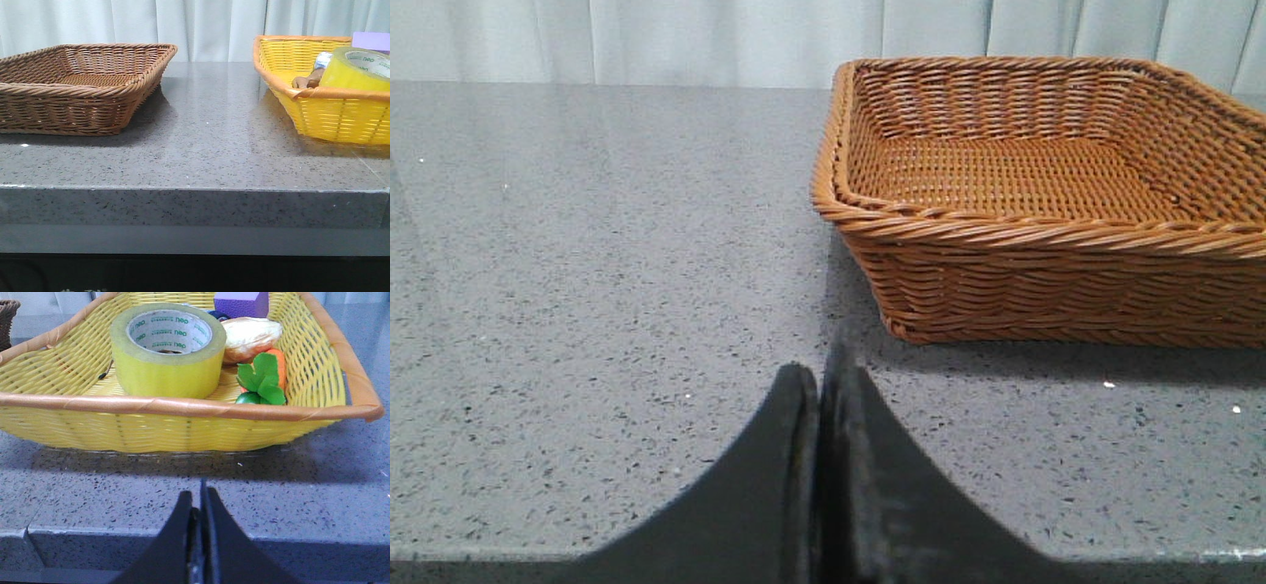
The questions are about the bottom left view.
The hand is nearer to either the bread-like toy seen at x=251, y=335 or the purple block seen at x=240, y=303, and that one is the bread-like toy.
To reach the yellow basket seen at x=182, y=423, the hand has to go left.
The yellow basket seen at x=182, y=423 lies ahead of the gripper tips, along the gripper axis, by 3.6 in.
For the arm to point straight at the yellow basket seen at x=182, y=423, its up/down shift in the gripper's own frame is 0.2 in up.
